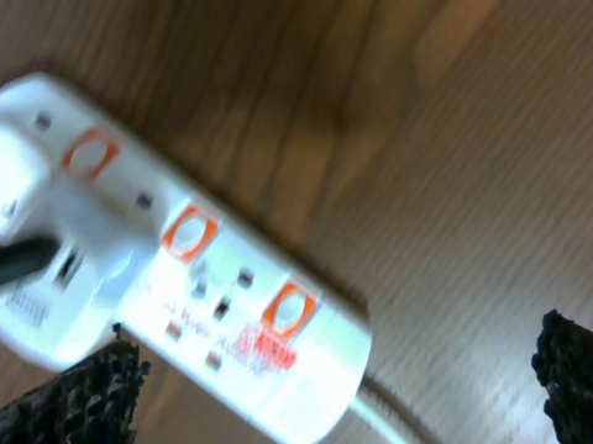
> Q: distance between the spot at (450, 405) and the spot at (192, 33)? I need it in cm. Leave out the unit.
21.9
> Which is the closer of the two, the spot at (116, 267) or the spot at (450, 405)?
spot at (116, 267)
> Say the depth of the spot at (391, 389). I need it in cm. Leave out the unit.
19.8
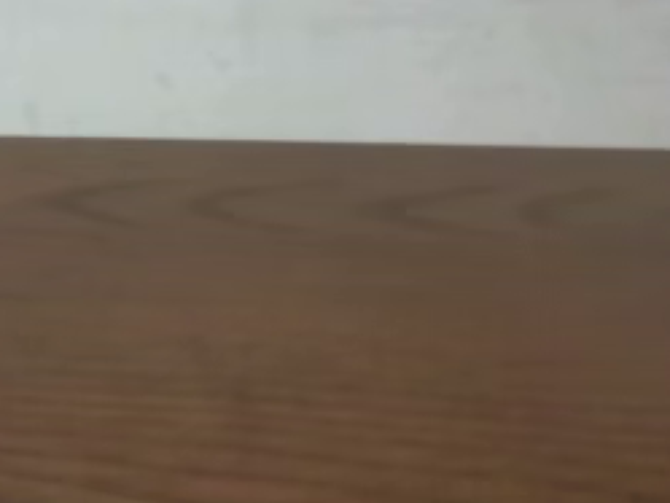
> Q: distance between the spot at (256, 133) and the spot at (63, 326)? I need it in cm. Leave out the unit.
25.9
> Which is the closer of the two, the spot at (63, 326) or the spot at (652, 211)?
spot at (63, 326)
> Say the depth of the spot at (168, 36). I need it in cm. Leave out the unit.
57.5
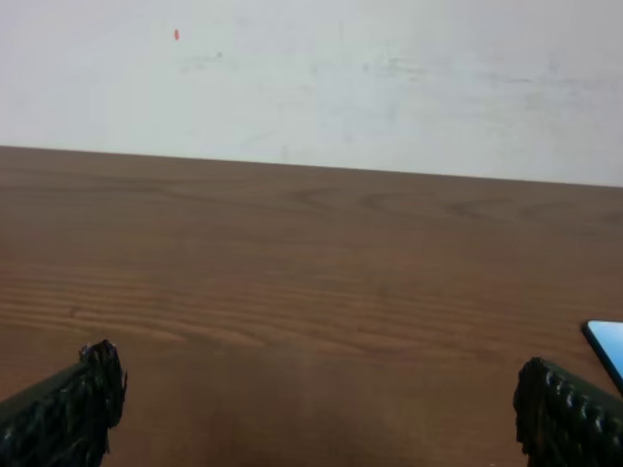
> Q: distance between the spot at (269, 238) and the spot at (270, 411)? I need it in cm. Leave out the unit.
21.0
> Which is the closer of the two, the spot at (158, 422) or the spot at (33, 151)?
spot at (158, 422)
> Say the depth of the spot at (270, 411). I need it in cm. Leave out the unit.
27.4
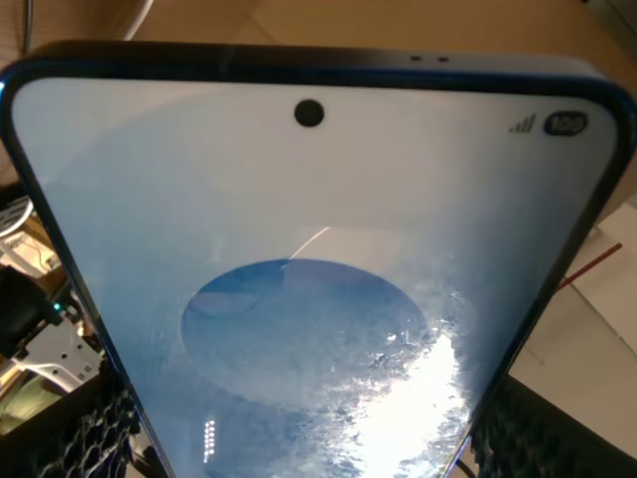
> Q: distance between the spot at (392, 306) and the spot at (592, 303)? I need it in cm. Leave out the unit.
321.9
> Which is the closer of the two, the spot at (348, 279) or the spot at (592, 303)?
spot at (348, 279)
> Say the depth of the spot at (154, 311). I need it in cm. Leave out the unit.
7.5
